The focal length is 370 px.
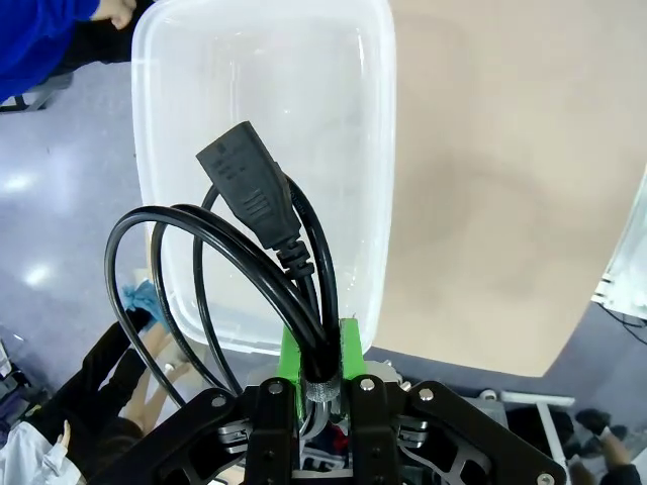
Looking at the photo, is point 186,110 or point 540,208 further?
point 540,208

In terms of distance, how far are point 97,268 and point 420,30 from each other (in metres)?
1.966

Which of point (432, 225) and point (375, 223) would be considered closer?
point (375, 223)

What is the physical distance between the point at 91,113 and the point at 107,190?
0.374m

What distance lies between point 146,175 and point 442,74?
297 millimetres

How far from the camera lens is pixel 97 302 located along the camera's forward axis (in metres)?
1.854

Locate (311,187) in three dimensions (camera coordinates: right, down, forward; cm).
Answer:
(-1.1, -6.6, 38.3)

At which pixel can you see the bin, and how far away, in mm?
(263, 91), 346 mm

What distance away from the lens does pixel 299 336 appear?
13.0 centimetres

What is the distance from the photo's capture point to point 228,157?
116mm

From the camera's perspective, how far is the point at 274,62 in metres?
0.332

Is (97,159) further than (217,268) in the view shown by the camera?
Yes

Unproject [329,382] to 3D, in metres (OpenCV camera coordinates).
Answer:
(0.003, 0.052, 0.136)

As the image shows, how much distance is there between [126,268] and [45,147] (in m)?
0.797

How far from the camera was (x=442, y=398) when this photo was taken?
0.329 feet

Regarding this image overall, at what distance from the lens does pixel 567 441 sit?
1.522m

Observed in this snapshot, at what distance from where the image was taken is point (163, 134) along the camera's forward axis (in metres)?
0.301

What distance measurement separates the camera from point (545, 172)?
1.115ft
